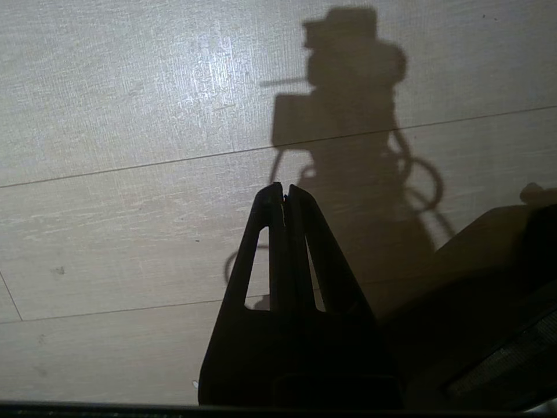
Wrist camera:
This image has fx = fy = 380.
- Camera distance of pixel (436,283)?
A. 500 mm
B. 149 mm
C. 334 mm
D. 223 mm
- A.
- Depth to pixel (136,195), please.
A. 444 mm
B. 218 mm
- A.
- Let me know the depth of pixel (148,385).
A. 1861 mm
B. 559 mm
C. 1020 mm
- B.
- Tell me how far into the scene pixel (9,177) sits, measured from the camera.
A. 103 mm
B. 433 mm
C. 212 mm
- B.
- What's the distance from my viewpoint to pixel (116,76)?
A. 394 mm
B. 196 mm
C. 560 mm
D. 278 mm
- A.
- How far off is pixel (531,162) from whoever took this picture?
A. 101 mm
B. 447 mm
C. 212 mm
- B.
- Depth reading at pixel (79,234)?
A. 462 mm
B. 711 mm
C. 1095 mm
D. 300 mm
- A.
